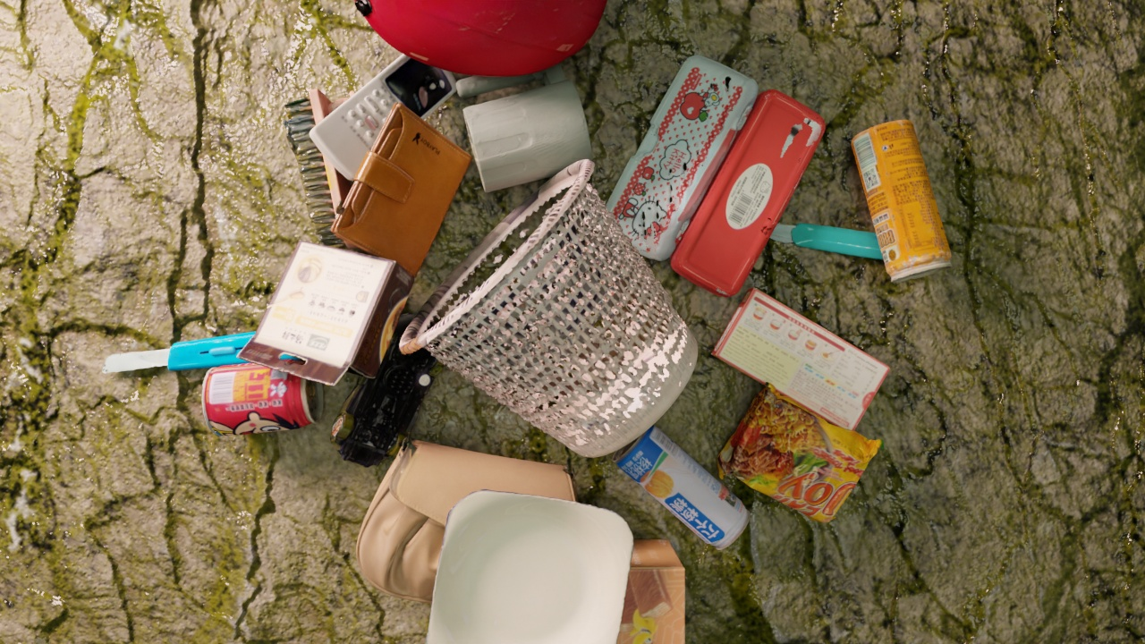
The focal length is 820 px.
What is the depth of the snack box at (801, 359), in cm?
80.5
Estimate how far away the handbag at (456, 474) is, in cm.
76.1
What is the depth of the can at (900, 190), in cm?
77.8
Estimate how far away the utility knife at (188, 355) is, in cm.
79.3
